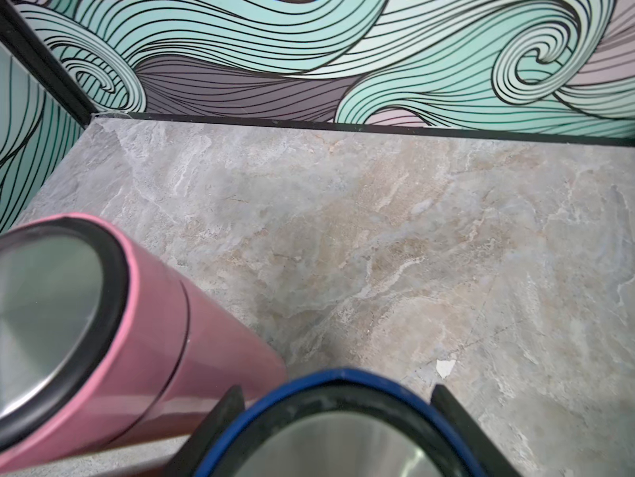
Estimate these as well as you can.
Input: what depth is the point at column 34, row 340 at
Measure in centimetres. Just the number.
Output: 7.0
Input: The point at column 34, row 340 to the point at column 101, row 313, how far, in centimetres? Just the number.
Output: 1.5
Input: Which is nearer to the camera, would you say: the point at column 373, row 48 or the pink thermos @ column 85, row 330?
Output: pink thermos @ column 85, row 330
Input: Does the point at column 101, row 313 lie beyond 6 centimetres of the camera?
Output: yep
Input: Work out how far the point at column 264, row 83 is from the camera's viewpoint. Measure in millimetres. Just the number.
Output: 435
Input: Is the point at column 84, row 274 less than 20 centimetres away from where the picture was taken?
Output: yep
